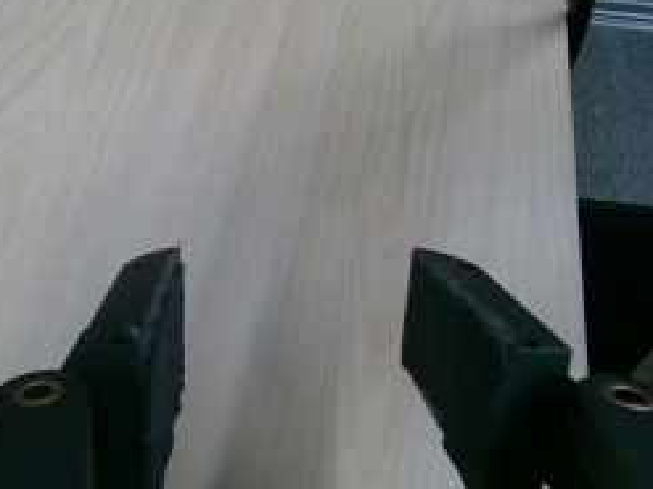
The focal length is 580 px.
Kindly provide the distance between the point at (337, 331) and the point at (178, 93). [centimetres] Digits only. 13.6
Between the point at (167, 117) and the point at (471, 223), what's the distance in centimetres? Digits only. 13.8
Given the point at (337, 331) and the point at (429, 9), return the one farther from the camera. point at (429, 9)
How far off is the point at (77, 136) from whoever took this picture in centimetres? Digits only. 24.7
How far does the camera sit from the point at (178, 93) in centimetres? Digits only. 26.2
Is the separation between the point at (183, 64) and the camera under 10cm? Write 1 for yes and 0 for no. 0
